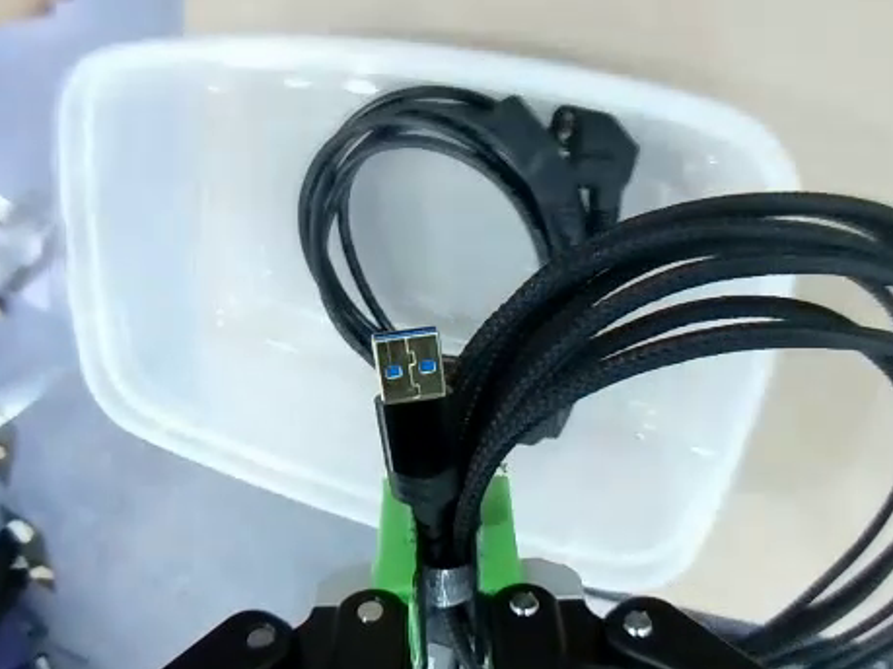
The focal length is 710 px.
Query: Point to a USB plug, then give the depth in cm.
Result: (411, 382), 12.4 centimeters
